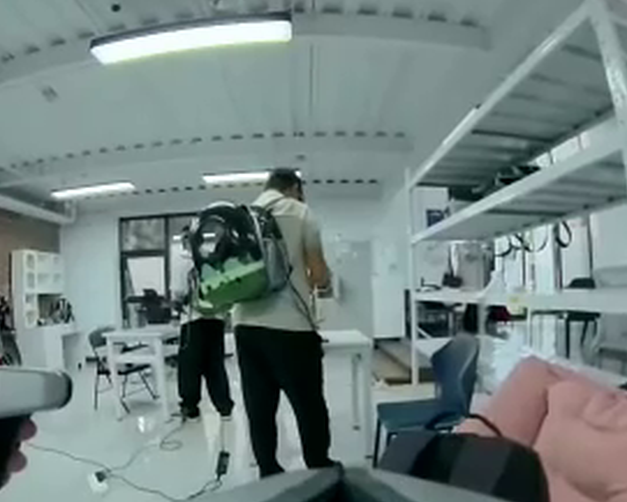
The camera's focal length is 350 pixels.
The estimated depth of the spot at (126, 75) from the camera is 2.70 meters.
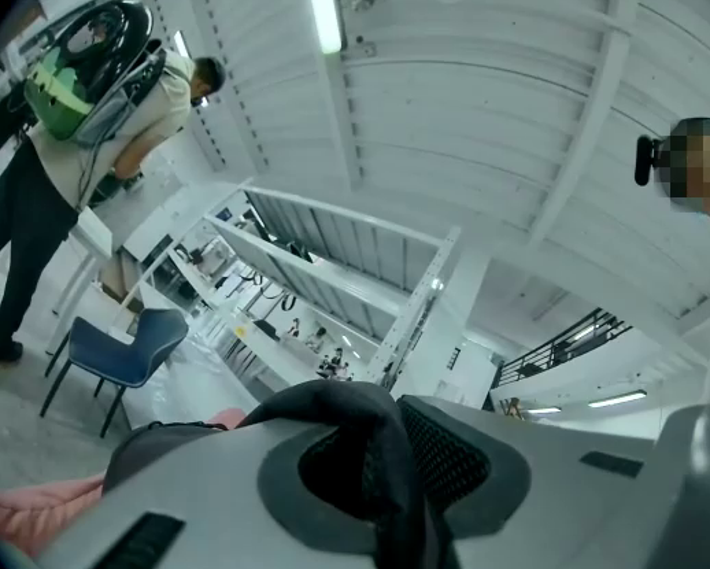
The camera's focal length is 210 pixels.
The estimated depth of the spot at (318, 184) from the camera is 2.69 meters.
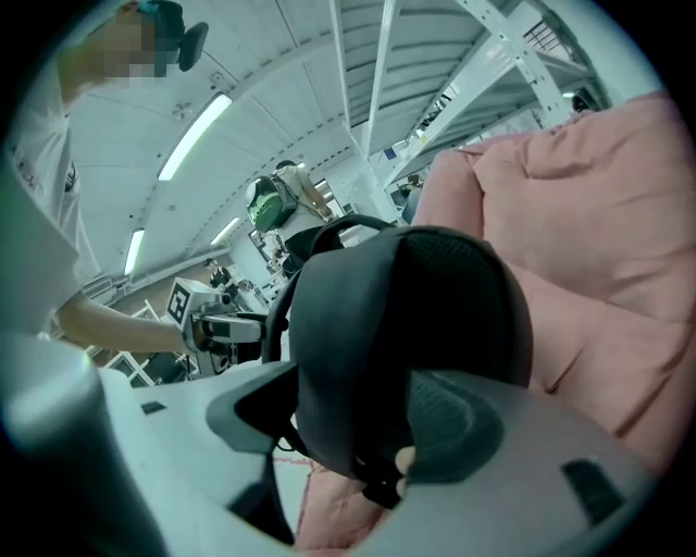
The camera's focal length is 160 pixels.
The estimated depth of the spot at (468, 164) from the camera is 0.24 meters.
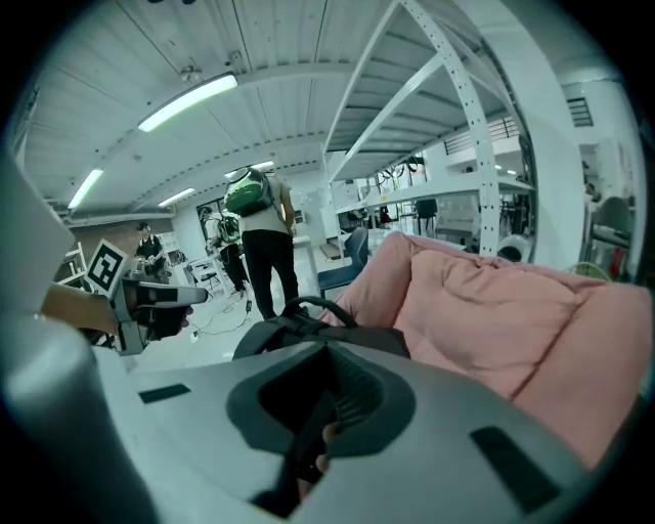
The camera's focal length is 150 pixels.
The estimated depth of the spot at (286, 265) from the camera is 1.28 meters.
